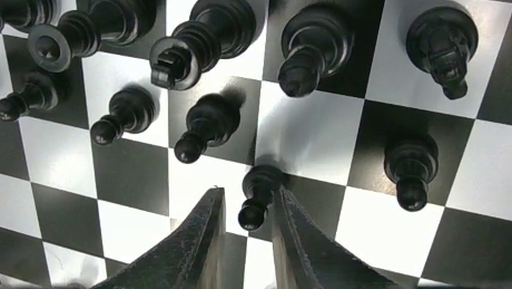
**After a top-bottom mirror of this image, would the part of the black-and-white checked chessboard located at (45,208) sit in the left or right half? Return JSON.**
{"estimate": "left"}

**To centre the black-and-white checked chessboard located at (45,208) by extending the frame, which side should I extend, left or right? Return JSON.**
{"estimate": "left"}

